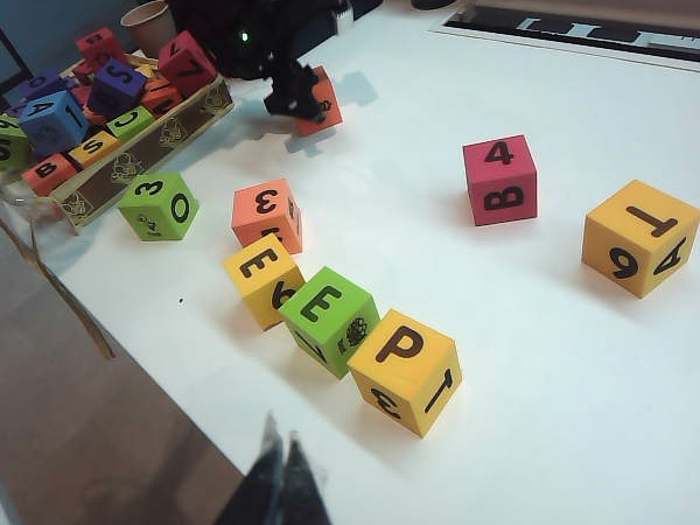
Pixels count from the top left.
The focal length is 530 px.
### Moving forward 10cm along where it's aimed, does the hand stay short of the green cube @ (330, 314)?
yes

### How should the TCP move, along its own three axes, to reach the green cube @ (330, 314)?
0.2cm to the right, then 15.5cm down, then 22.9cm forward

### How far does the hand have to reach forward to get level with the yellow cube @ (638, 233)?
roughly 24.4cm

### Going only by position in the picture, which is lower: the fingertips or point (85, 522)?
point (85, 522)

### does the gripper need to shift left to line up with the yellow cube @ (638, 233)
no

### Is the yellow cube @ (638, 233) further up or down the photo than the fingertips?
up

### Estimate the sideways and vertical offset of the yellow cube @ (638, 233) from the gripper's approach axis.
20.4cm to the right, then 9.6cm down

